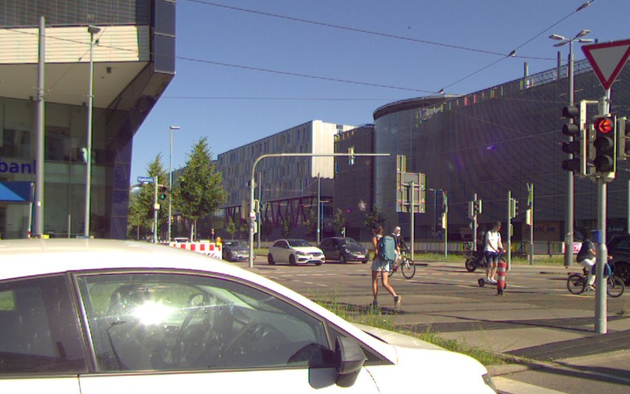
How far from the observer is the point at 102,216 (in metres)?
33.5

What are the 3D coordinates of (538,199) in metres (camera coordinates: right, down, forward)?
(29.22, 0.47, 79.02)

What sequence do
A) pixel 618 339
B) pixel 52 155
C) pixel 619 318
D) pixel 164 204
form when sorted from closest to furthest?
pixel 618 339, pixel 619 318, pixel 52 155, pixel 164 204

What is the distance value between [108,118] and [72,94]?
3103 millimetres

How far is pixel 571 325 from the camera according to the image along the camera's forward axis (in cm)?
938

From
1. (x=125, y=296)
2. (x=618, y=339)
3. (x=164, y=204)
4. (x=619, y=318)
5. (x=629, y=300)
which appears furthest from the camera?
(x=164, y=204)

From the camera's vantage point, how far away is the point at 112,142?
31.1m

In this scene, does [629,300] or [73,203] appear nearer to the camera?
[629,300]

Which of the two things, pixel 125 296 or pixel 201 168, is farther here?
pixel 201 168

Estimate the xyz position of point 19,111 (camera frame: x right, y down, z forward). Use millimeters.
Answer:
(-15936, -4377, 32052)

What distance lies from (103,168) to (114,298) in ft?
108

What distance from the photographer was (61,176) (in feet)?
109

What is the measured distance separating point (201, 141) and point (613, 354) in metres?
32.0

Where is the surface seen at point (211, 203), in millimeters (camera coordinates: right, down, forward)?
(-6318, 418, 35990)

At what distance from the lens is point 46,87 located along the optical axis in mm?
30307

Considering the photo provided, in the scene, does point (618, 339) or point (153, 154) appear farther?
point (153, 154)

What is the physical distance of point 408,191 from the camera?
3483cm

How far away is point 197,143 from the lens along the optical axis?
120 feet

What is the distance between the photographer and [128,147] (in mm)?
31572

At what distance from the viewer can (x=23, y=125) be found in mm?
32025

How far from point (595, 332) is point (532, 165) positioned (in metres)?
75.8

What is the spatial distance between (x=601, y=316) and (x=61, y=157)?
29.5 meters

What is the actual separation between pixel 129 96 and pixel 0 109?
6774 millimetres
